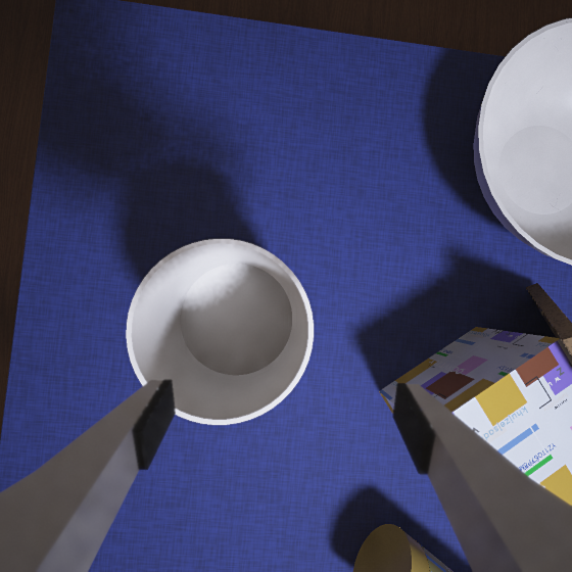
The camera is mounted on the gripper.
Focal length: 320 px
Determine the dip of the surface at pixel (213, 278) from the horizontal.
0°

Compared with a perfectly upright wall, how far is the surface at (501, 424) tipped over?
90°

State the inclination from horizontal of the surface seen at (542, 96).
39°

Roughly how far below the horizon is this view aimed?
86°

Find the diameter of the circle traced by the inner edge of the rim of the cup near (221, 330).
8.2 cm

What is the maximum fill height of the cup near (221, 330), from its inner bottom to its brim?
8.2 cm

